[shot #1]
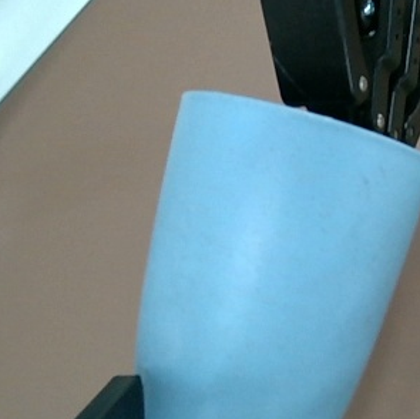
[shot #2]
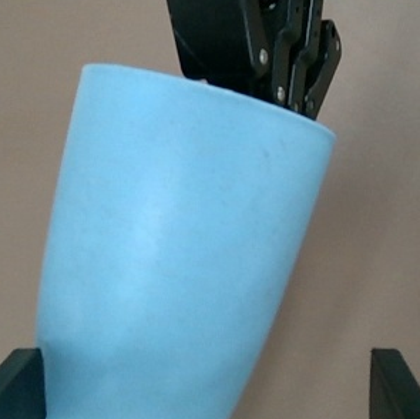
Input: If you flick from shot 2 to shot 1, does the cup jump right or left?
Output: right
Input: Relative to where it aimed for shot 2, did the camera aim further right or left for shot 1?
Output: left
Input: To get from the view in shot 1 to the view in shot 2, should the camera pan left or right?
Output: right
